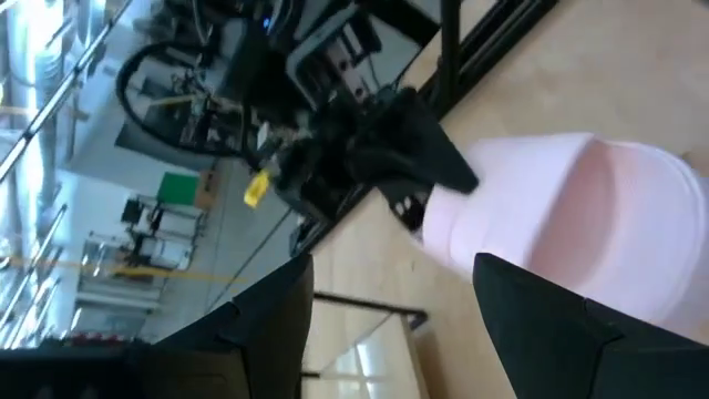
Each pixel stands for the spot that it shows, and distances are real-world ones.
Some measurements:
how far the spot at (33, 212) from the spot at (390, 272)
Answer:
525.0 centimeters
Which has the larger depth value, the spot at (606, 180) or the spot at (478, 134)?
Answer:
the spot at (478, 134)
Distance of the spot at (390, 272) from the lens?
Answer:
54.2 centimeters
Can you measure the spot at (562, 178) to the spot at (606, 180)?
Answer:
2.3 centimeters
